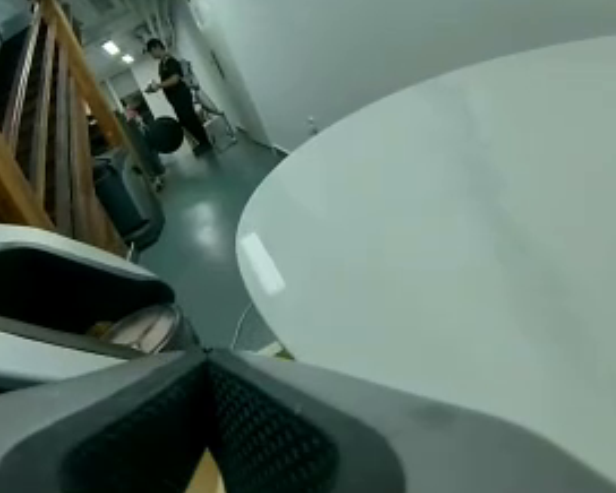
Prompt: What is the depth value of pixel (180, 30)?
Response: ~155.6 in

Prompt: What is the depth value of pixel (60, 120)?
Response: ~60.6 in

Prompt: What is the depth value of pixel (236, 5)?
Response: ~74.9 in

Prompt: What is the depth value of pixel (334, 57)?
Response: ~50.7 in

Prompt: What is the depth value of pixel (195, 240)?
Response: ~97.7 in

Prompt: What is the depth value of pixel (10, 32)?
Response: ~128.2 in

